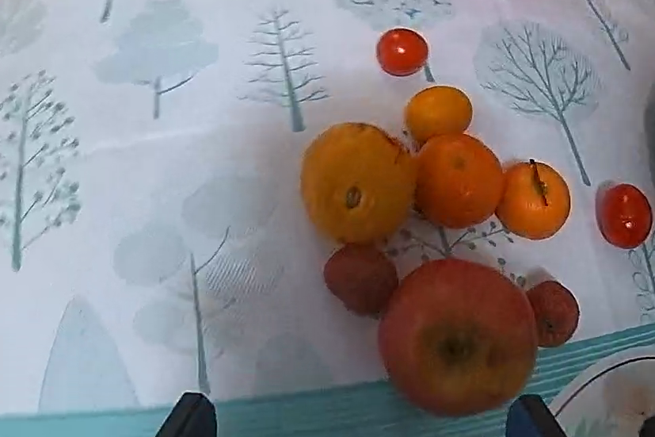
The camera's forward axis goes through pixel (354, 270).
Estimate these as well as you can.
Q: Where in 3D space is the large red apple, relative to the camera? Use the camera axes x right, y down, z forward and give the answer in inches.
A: 1.5, 0.7, 6.9
